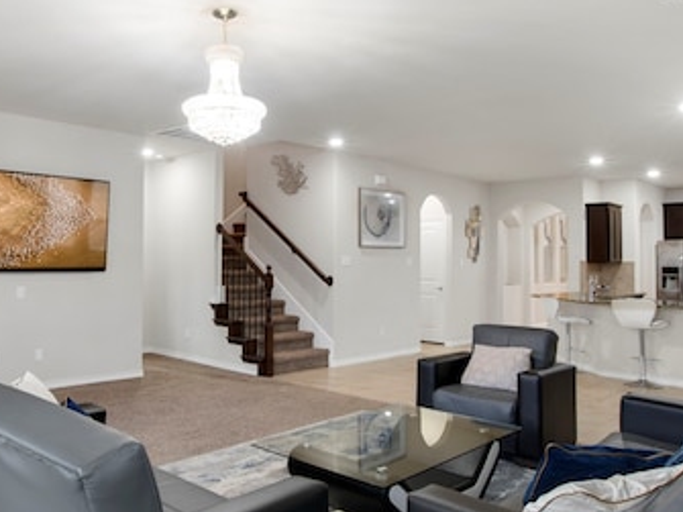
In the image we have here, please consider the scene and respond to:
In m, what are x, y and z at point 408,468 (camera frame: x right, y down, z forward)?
(0.28, 0.93, 2.74)

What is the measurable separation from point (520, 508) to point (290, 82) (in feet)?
11.2

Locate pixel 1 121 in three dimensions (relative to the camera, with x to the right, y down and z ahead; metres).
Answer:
(-3.06, -1.21, 5.18)

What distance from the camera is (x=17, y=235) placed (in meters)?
5.22

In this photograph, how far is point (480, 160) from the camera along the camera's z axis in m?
8.14

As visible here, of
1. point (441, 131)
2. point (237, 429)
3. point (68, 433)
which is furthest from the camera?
point (441, 131)

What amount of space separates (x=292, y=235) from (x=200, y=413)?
11.1 feet

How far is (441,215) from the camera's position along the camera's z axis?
32.5 ft

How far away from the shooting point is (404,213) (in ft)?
27.8

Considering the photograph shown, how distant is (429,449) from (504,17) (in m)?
2.30

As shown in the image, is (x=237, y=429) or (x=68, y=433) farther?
(x=237, y=429)

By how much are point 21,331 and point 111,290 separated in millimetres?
977

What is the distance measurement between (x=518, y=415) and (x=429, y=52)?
7.58 feet

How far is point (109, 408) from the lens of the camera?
15.9ft

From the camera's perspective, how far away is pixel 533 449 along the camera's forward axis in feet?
12.7

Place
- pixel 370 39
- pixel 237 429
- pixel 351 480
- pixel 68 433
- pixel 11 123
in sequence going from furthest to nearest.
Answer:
pixel 11 123 > pixel 237 429 > pixel 370 39 > pixel 351 480 > pixel 68 433

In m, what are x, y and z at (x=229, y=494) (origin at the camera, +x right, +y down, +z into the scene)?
(-0.60, 1.27, 3.20)

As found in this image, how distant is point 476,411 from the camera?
13.3ft

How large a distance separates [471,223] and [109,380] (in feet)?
20.3

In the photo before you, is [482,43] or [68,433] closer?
[68,433]

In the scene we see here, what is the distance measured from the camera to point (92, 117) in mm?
5424

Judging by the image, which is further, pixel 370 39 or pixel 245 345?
pixel 245 345

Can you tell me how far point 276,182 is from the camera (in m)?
7.96
